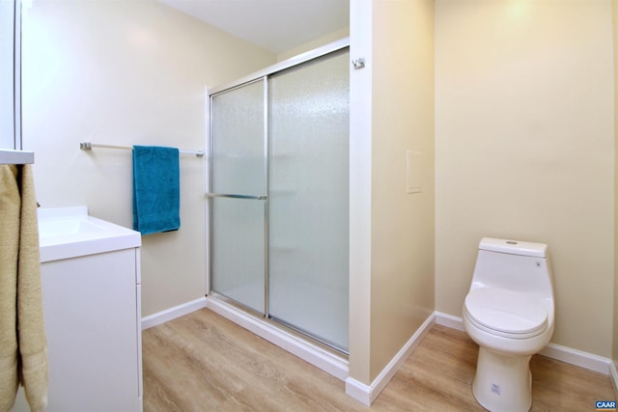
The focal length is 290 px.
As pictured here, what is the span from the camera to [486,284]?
1.75m

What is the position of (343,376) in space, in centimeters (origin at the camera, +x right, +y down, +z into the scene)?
(19, 92, 155)

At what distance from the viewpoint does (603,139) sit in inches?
61.2

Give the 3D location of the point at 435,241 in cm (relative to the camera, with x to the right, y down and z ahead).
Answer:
(94, 27, 215)

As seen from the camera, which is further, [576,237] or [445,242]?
[445,242]

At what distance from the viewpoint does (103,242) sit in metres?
1.08

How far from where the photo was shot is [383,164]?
1460 mm

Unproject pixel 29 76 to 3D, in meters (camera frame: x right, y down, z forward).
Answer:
(-1.53, -0.71, 1.57)

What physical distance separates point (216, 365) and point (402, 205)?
143cm

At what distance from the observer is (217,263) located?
8.03 ft

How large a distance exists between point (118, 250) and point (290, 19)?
85.9 inches

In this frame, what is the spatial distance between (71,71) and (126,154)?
1.78 ft

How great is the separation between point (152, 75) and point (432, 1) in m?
2.05

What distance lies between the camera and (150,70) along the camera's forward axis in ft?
6.73

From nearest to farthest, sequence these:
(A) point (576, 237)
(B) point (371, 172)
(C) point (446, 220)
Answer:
(B) point (371, 172), (A) point (576, 237), (C) point (446, 220)

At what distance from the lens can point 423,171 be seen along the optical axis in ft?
6.30

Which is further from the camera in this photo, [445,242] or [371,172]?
[445,242]

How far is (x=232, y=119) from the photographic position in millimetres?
2252

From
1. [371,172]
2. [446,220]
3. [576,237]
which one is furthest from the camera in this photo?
[446,220]

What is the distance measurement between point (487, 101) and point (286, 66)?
1.33 metres

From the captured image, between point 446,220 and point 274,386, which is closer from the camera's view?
point 274,386

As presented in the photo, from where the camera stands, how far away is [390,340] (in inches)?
62.6

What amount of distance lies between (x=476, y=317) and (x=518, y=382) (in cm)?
35
